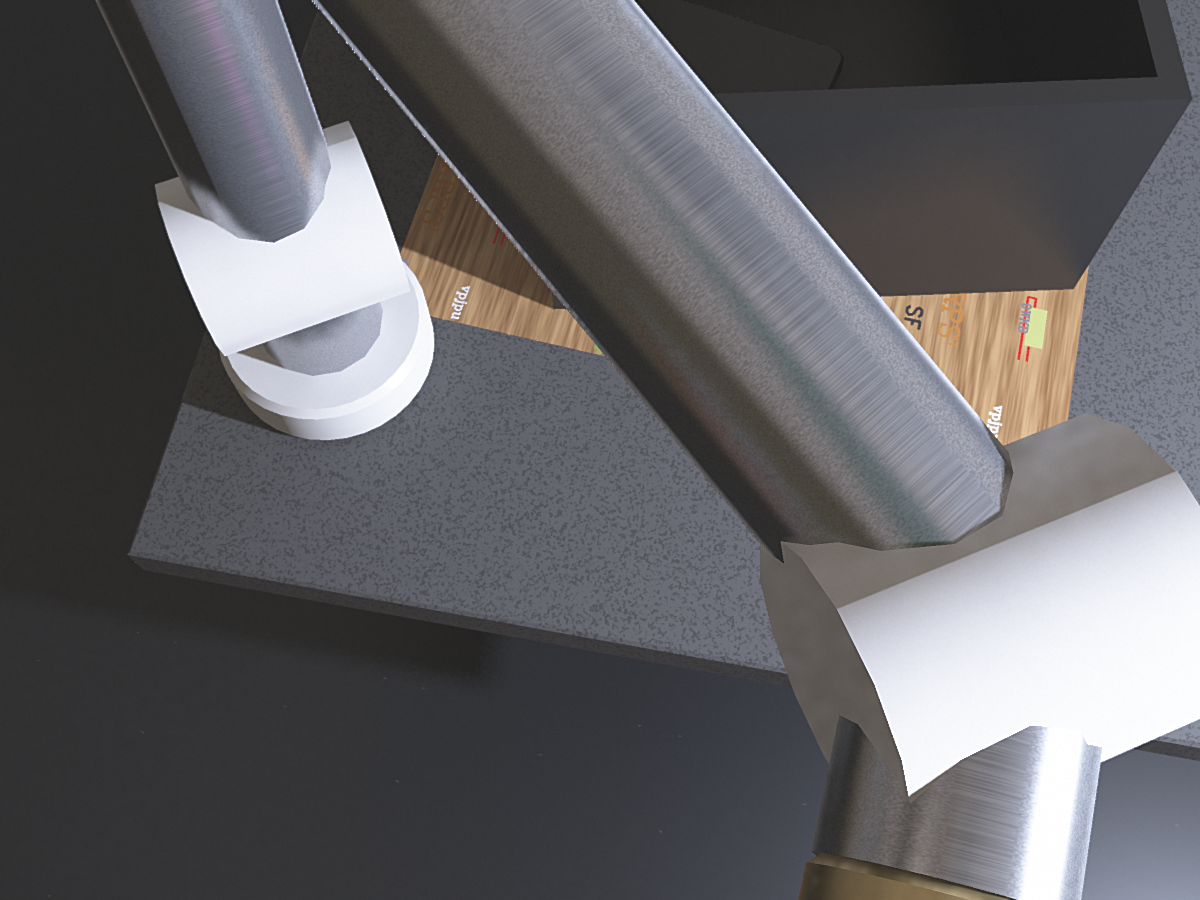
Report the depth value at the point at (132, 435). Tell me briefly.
54.8 inches from the camera.
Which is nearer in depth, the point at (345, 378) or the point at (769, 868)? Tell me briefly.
The point at (345, 378) sits closer.
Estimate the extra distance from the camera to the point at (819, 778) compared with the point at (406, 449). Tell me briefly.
Around 20.5 inches, I think.
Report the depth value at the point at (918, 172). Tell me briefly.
Roughly 25.3 inches from the viewpoint.
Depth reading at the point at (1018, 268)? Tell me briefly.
Somewhere near 28.7 inches.
